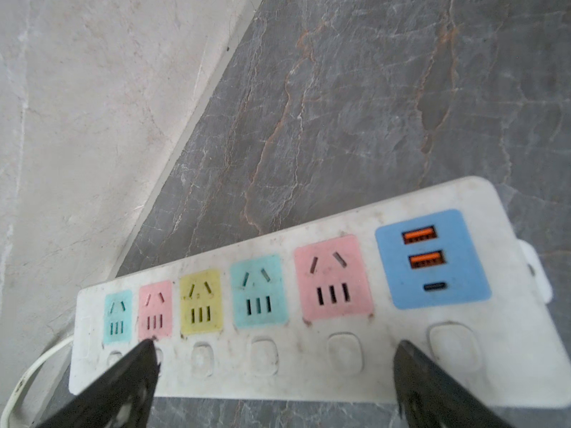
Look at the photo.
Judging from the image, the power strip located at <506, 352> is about 9 inches long.
